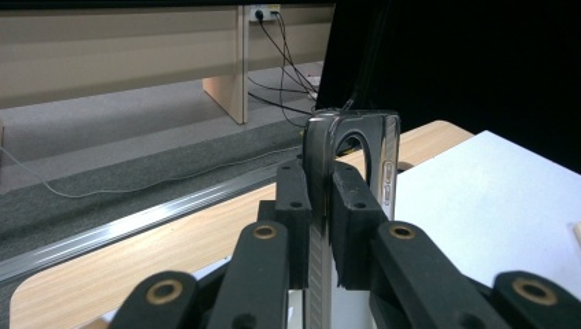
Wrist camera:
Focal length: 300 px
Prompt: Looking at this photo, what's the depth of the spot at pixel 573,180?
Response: 504mm

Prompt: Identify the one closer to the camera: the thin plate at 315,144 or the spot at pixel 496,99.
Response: The thin plate at 315,144

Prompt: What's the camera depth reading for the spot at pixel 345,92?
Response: 1592mm

